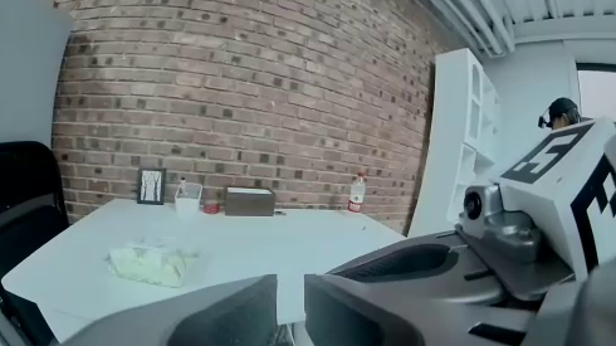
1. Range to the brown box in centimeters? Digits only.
71.6
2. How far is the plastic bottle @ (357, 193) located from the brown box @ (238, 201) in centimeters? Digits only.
54.1
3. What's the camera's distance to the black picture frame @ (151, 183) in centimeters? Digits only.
67.0
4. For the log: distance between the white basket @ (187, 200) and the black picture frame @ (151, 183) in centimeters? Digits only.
19.8
